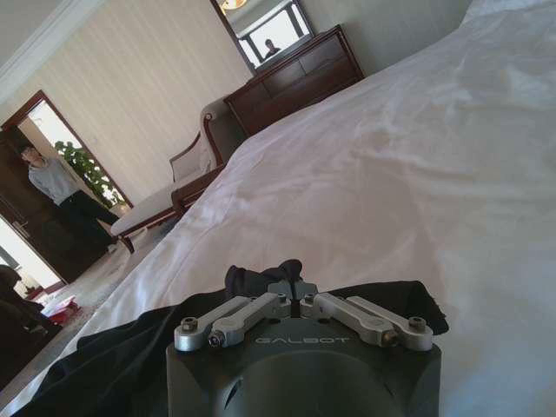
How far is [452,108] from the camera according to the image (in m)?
0.561

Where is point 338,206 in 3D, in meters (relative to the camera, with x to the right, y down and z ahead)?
(0.096, -0.006, 0.508)

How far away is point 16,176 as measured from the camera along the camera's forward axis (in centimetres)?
427.1

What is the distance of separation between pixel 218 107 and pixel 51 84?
2.348 m

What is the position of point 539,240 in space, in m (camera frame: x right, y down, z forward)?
(0.218, 0.024, 0.276)

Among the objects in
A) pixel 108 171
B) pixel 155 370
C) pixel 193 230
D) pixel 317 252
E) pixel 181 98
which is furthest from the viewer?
pixel 108 171

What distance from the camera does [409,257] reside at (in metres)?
0.346

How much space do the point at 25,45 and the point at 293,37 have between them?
295.9 cm

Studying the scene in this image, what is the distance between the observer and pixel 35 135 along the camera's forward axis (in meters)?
4.440

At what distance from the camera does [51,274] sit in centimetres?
439.7

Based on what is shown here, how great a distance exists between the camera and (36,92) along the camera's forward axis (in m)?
4.019

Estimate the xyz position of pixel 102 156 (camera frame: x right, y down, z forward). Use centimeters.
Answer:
(-216.8, -67.8, 426.3)

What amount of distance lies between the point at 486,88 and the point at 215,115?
8.571 ft

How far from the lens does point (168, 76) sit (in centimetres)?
357.8

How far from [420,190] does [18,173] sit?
17.109 feet

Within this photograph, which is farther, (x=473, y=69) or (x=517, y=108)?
(x=473, y=69)

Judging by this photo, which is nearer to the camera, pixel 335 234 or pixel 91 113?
pixel 335 234

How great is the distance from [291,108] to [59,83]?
2.849m

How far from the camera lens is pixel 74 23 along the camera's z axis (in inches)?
138.71

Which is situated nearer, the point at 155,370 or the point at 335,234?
the point at 155,370

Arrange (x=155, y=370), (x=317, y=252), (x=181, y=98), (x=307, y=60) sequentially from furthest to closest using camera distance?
1. (x=181, y=98)
2. (x=307, y=60)
3. (x=317, y=252)
4. (x=155, y=370)

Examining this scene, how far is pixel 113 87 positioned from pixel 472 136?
13.473ft

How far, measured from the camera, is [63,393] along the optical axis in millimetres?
319
